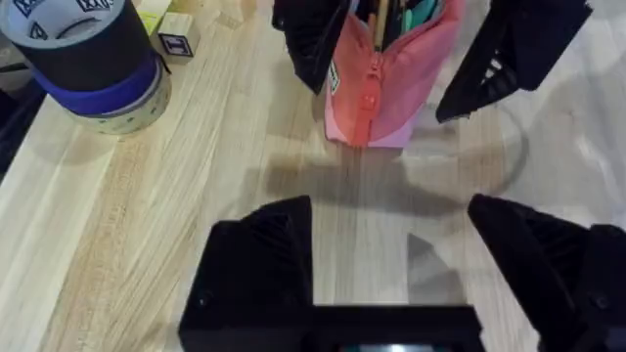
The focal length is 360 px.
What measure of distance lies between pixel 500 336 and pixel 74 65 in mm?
385

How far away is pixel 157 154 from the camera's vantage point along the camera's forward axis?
0.33 meters

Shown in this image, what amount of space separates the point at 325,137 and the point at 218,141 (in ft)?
0.33

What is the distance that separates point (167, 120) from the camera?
1.137 feet

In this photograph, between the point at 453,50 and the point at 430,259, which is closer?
the point at 430,259

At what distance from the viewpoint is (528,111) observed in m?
0.36

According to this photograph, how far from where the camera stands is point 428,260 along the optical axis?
29.6cm

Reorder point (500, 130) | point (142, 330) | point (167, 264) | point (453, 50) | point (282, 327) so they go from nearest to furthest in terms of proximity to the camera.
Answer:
point (282, 327) < point (142, 330) < point (167, 264) < point (500, 130) < point (453, 50)

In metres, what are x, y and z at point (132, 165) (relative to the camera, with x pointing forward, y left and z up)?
(0.325, 0.162, 0.012)

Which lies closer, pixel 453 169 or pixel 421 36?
pixel 421 36

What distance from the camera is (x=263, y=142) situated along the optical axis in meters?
0.34

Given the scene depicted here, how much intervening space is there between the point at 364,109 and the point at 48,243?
281mm

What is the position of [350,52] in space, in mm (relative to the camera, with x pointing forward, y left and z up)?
(282, -32, 101)

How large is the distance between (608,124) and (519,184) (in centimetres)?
12.7

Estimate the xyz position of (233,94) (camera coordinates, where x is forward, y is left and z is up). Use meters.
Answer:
(0.361, 0.078, 0.086)

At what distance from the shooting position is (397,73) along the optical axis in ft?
0.90

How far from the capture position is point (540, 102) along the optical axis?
14.47 inches

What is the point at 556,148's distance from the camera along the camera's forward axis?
34.5 cm

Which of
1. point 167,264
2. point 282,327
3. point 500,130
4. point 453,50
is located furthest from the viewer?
point 453,50

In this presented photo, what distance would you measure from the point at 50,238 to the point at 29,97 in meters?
1.36

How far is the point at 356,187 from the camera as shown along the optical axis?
32.3 cm

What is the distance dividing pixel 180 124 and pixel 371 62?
192 millimetres
